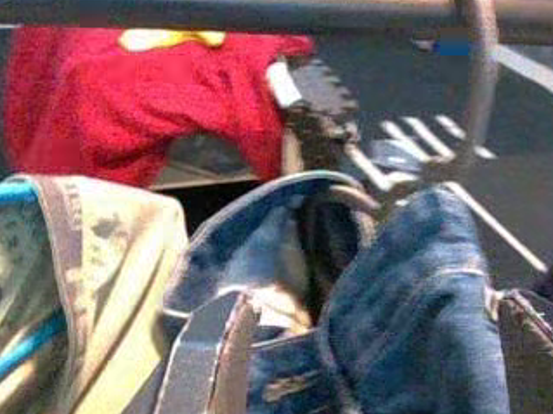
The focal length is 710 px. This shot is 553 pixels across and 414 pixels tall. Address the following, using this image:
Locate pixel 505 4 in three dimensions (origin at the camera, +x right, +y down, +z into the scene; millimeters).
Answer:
(80, -71, 244)

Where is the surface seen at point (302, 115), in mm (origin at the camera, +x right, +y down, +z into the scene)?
(47, -158, 1234)

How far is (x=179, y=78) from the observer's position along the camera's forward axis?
1315 mm

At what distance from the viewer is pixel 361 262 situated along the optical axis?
0.26 m

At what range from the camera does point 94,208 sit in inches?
11.50

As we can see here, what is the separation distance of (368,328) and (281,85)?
3.513 feet

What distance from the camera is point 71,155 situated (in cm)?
124.8

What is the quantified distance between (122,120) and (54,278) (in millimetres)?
983

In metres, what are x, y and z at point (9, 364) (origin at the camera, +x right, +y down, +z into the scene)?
(-0.098, 0.059, 0.270)

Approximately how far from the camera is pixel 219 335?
94 mm

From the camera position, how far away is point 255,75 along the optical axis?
130.9 centimetres

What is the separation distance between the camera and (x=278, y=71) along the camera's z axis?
1.31 meters

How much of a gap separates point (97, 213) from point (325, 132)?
3.165 ft

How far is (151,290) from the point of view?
0.31m

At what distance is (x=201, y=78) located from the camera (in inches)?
52.09
